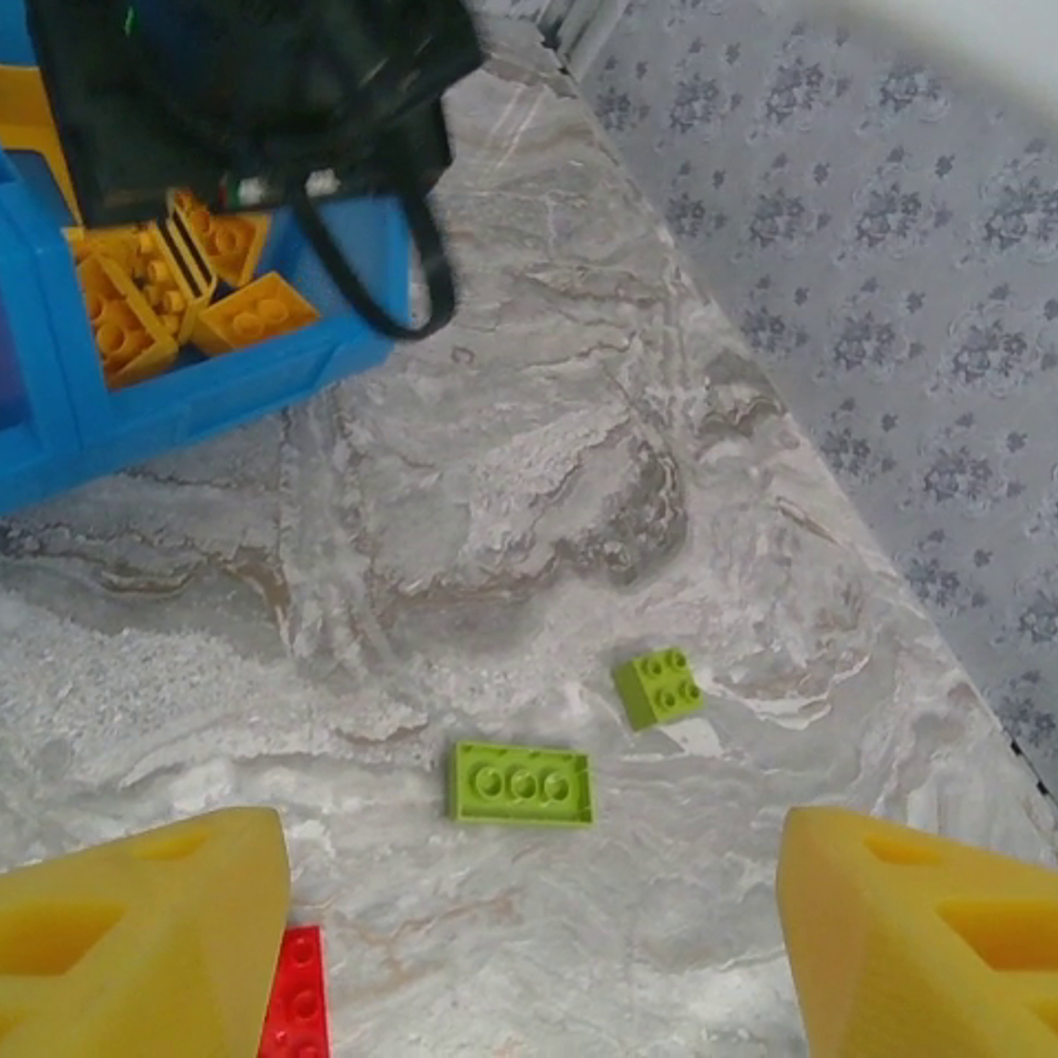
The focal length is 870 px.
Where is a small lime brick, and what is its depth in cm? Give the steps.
Pixel: (657, 688)
Edge pixels: (646, 652), (669, 721)
Size in the image = √((669 − 646)² + (721 − 652)²) = 73 px
True size ≈ 3.4 cm
Distance from the camera = focal length × true size ÷ size in the image = 870 × 3.4 ÷ 73 = 40.5 cm
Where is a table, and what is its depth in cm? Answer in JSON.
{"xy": [532, 948], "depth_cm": 34.4}
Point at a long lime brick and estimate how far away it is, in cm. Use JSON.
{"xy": [519, 783], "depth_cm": 36.6}
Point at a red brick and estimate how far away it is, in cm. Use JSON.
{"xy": [298, 992], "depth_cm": 28.0}
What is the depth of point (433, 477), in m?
0.426
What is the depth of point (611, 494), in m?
0.479
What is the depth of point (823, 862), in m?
0.079
